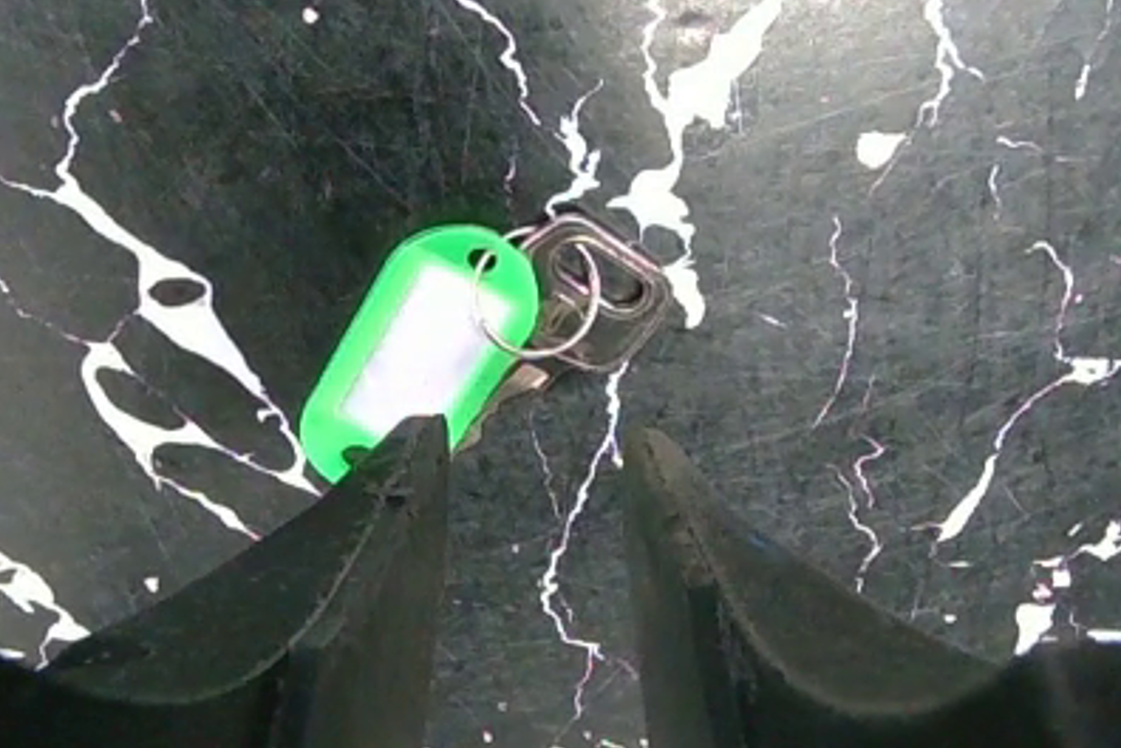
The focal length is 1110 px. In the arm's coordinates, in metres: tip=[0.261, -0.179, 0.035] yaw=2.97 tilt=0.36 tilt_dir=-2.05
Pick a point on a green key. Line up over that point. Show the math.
Green key: at (417, 355)
Where the gripper would land: (519, 380)
Offset right in the image ≈ -0.015 m
Offset up in the image ≈ 0.008 m
Image right, in the arm's axes = (cos(yaw), sin(yaw)) = (cos(2.97), sin(2.97)) = (-0.985, 0.171)
Image up, in the arm's axes = (-sin(yaw), cos(yaw)) = (-0.171, -0.985)
Move = offset right * image right + offset up * image up = -0.015 * (-0.985, 0.171) + 0.008 * (-0.171, -0.985) = (0.013, -0.010) m
Target = tip + move = (0.261, -0.179) + (0.013, -0.010) = (0.274, -0.189) m
Length of the move = sqrt(0.013^2 + (-0.010)^2) = 0.016 m
Lined up before moving (within 0.02 m)? 0.016 < 0.02, so yes
